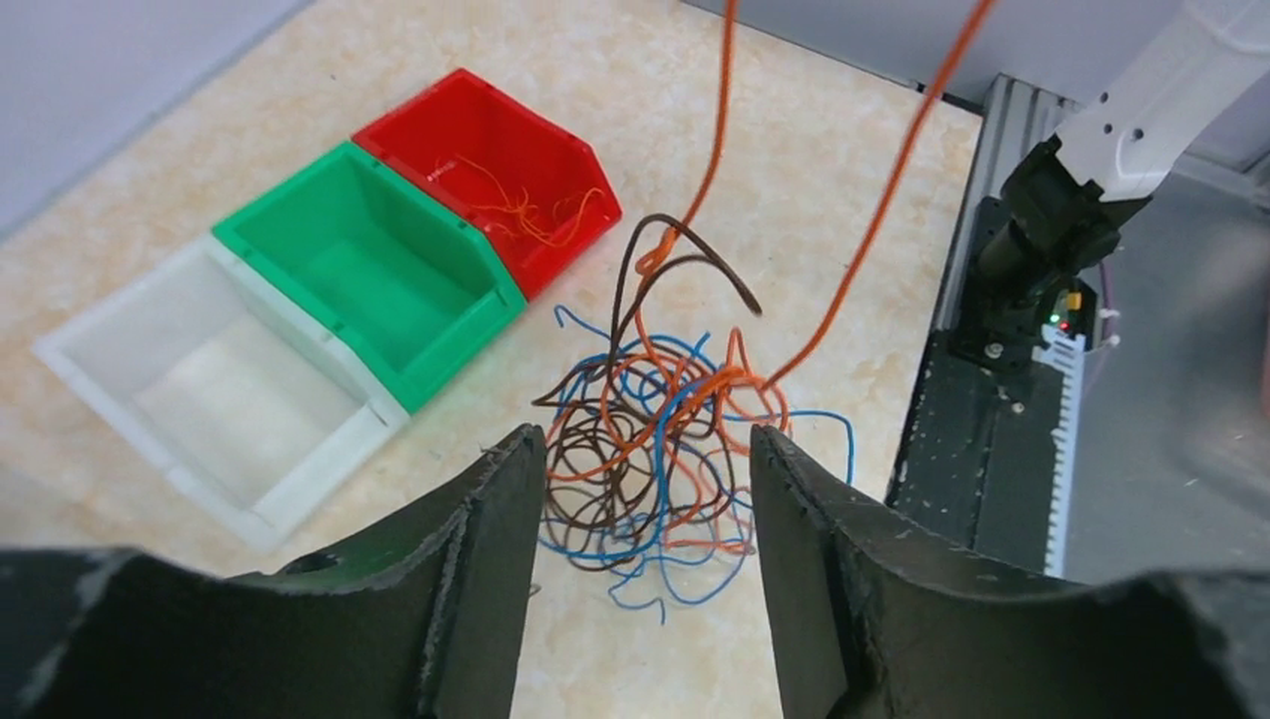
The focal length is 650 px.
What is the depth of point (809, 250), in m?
0.59
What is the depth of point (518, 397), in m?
0.49
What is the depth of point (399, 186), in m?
0.47
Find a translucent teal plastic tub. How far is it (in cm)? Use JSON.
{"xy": [394, 273], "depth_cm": 52.8}
